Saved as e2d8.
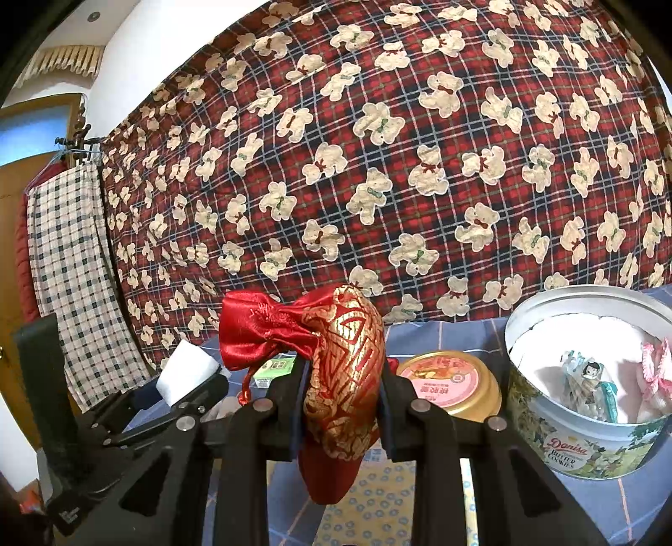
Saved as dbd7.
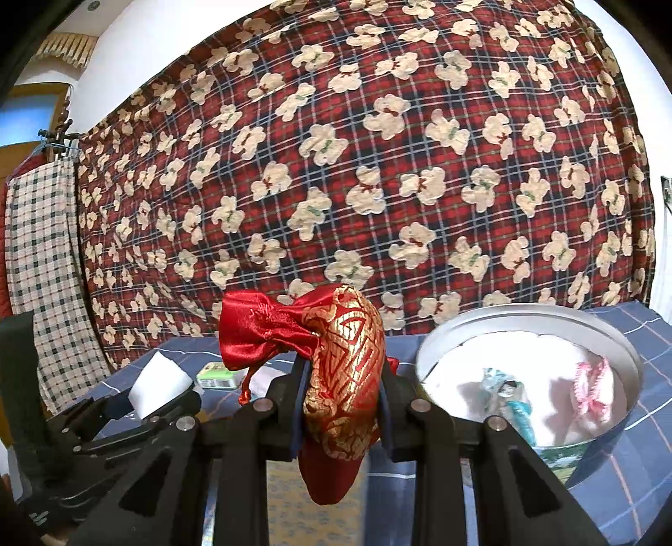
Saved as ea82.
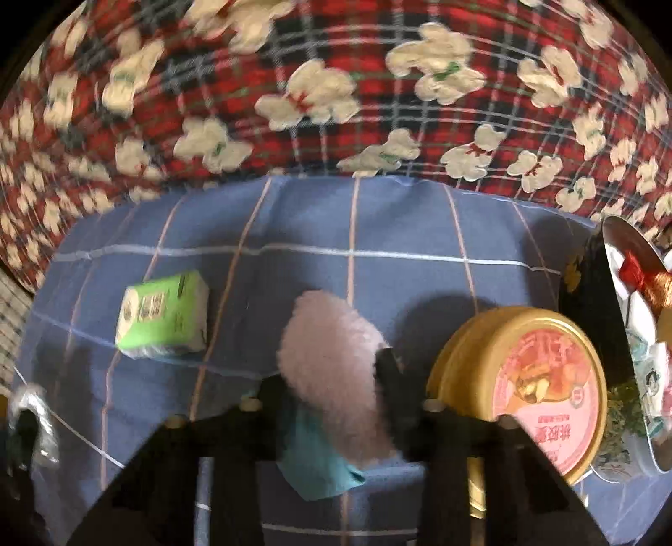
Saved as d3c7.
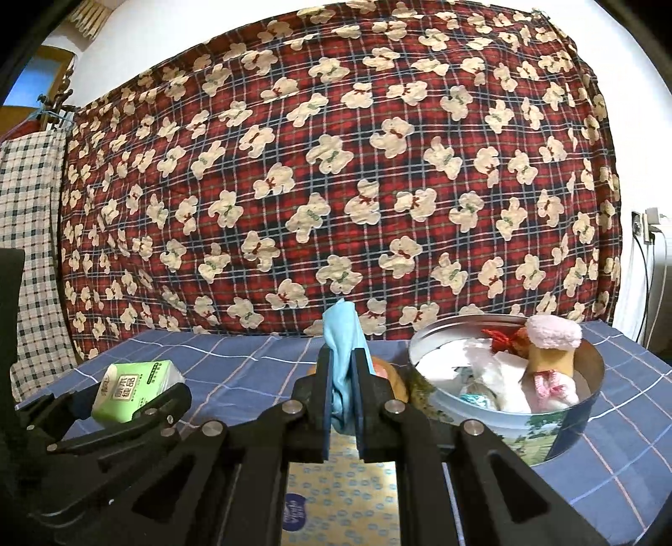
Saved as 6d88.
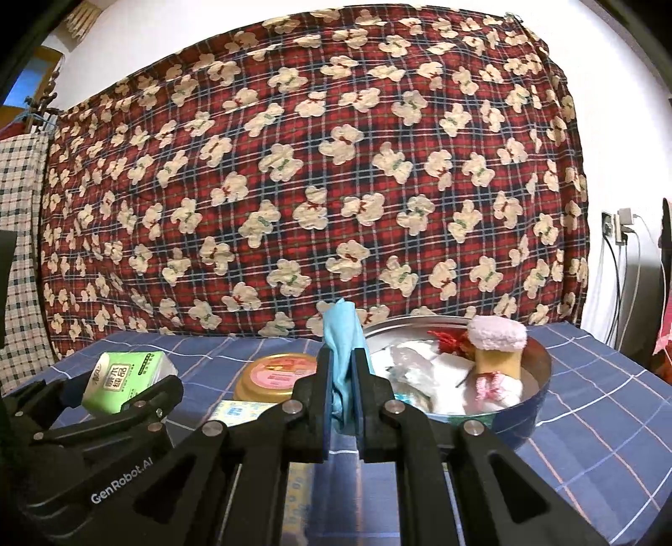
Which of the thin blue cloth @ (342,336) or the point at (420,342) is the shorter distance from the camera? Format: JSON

{"estimate": "thin blue cloth @ (342,336)"}

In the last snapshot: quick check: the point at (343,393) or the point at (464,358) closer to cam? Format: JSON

{"estimate": "point at (343,393)"}

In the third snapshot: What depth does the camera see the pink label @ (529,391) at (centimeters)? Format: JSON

{"estimate_cm": 8.4}

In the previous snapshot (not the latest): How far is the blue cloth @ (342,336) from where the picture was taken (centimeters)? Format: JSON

{"estimate_cm": 12.5}

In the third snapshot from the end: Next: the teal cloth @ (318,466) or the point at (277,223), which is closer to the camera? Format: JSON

{"estimate": "teal cloth @ (318,466)"}

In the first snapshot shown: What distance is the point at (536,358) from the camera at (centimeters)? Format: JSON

{"estimate_cm": 24.3}

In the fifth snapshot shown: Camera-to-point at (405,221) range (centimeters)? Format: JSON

{"estimate_cm": 44.0}

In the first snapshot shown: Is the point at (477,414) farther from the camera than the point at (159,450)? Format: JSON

{"estimate": true}

